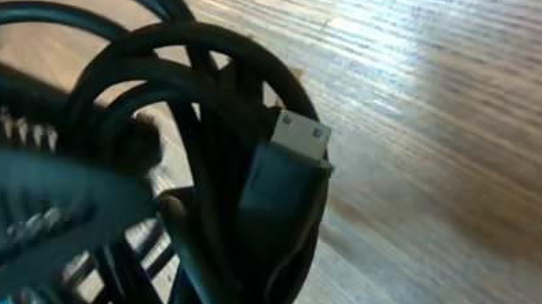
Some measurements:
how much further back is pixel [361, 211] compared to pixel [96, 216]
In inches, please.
3.0 inches.
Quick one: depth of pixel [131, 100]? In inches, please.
4.7 inches.
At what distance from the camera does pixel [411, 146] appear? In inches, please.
6.7 inches.
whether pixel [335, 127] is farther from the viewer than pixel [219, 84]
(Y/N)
Y.
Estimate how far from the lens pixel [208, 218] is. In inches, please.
4.0 inches.
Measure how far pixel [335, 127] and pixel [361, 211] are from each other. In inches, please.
1.5 inches.
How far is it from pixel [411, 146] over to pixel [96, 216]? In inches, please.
4.6 inches.
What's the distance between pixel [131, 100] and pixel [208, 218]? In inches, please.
1.7 inches.
